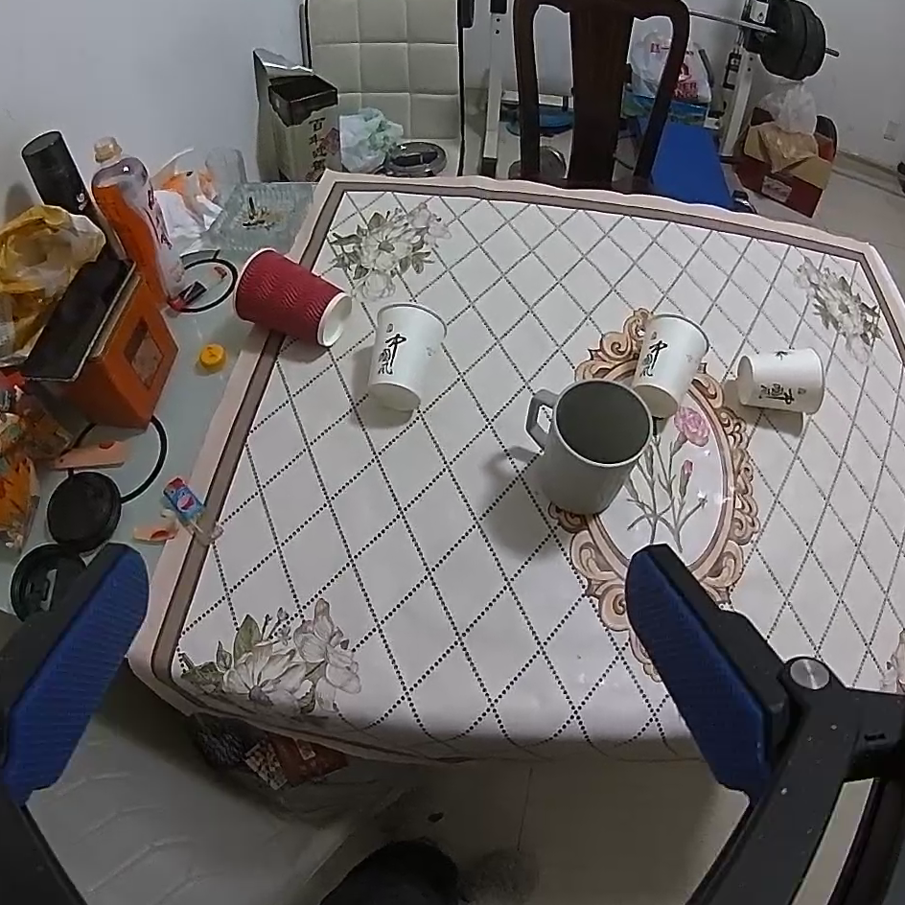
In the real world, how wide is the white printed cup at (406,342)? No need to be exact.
6 cm
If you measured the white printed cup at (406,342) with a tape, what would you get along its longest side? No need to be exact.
11 cm
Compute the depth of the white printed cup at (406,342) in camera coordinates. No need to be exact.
57 cm
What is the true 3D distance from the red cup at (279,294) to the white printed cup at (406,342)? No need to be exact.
15 cm
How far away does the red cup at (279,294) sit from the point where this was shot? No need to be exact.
62 cm
